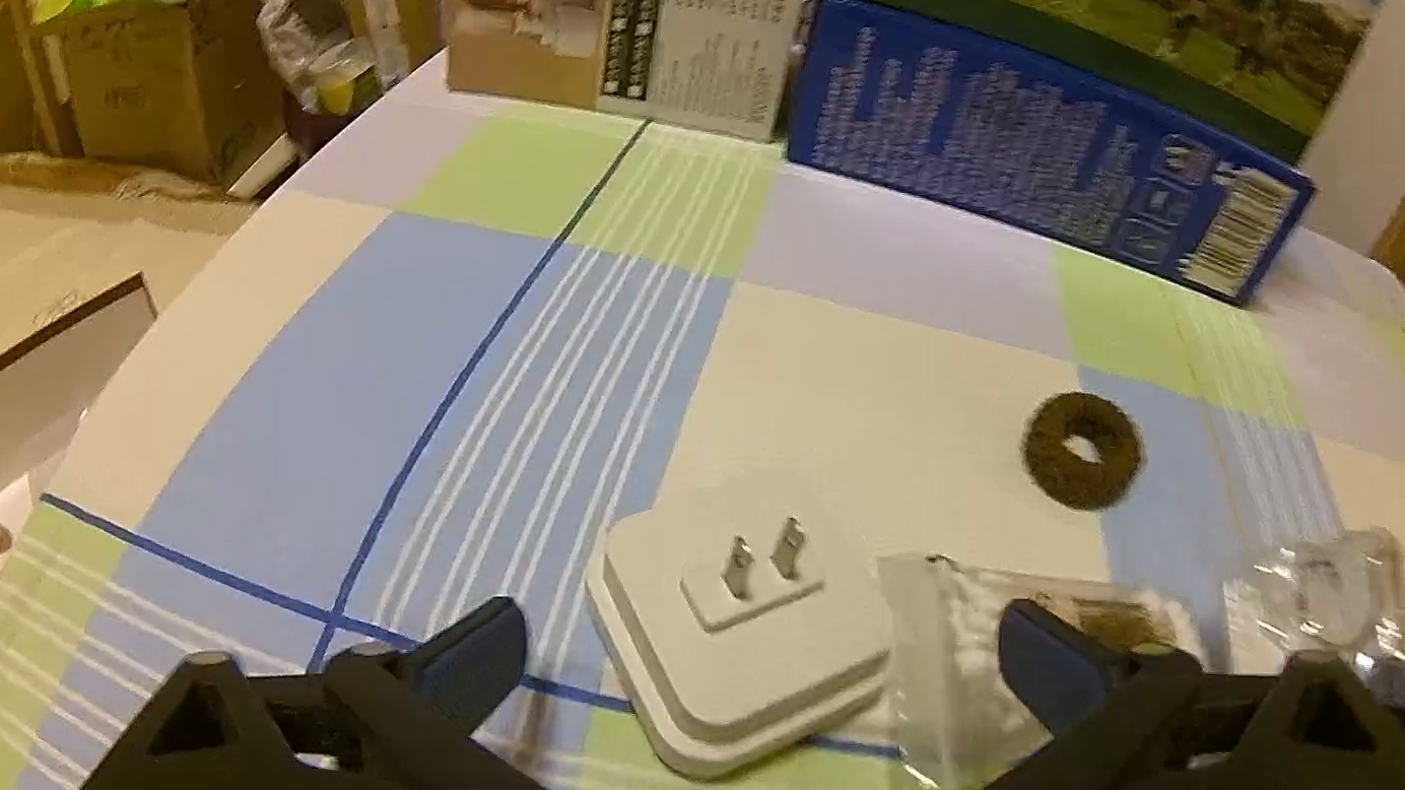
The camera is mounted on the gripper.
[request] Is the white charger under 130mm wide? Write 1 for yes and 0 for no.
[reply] 1
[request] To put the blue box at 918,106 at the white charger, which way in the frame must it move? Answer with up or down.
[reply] down
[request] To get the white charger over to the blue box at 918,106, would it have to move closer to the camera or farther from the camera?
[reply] farther
